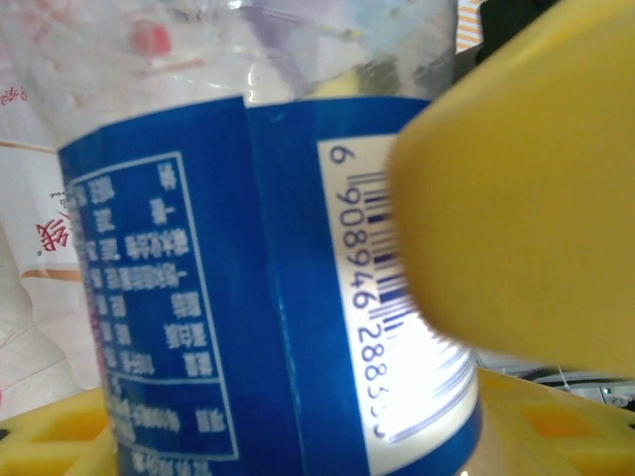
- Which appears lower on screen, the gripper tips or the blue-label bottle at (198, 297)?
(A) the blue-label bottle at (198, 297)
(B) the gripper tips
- B
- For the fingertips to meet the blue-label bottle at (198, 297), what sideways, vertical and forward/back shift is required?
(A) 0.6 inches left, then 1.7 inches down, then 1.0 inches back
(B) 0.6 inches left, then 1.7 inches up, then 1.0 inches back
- B
